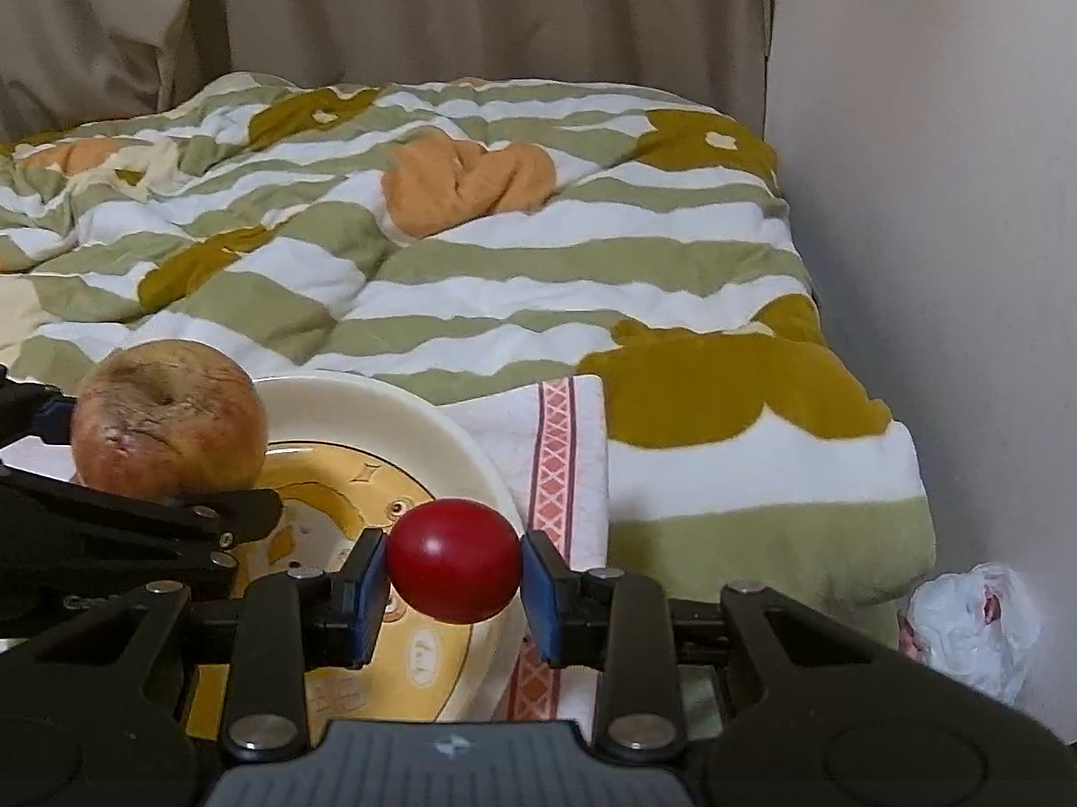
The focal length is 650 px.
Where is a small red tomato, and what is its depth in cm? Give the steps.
Location: (452, 552)
Edge pixels: (453, 499), (453, 623)
Span in the image = 623 - 499 = 124 px
True span ≈ 2.7 cm
Distance = focal length * true span / span in the image = 650 * 2.7 / 124 = 14.2 cm
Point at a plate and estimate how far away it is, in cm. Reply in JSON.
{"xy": [356, 450], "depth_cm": 27.5}
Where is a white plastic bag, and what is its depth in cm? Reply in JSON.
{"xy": [977, 626], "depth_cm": 39.8}
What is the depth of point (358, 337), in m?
0.640
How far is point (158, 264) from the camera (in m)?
0.757
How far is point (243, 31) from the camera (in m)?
1.162
